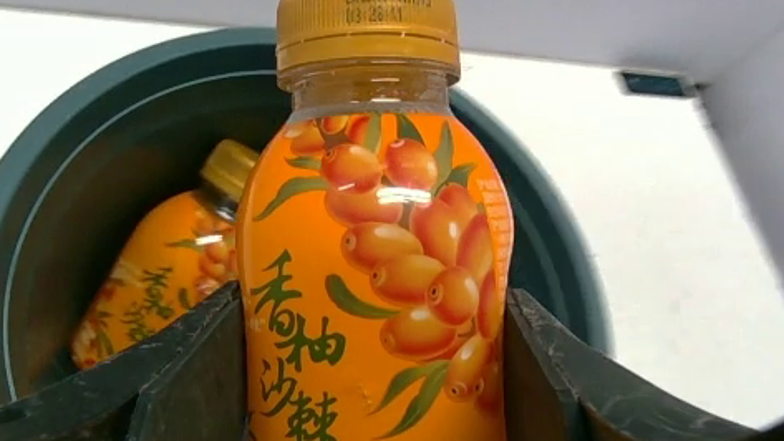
jaw tip to the orange bottle at (375, 239) distance: 1.6 inches
